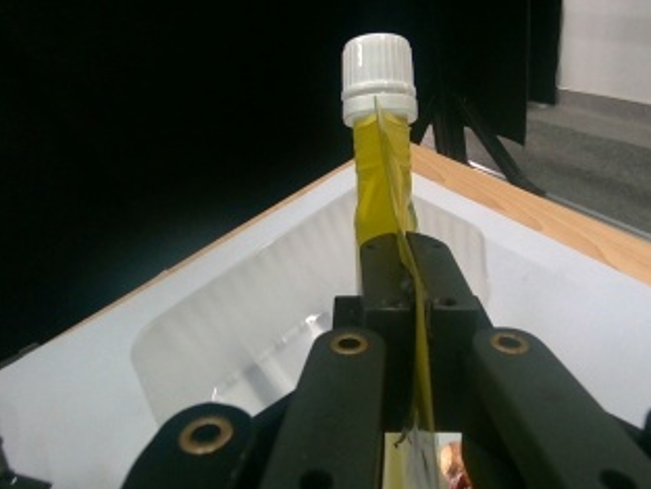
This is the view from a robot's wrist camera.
Q1. Pick the farther one: the spot at pixel (59, 207) or the spot at pixel (543, 440).
A1. The spot at pixel (59, 207)

Q2. Tell me the distance from the camera to the spot at pixel (562, 132).
A2. 1645 mm

Q3. I'd like to know which is nearer the camera: the spot at pixel (221, 200) or the spot at pixel (38, 252).
A3. The spot at pixel (38, 252)

Q4. Estimate the camera's range to the spot at pixel (402, 336).
A4. 79 mm

Q5. depth of the spot at pixel (19, 315)
A5. 1221 mm

Q6. how far between the spot at pixel (543, 440) and the spot at pixel (38, 252)
A6. 1352 mm

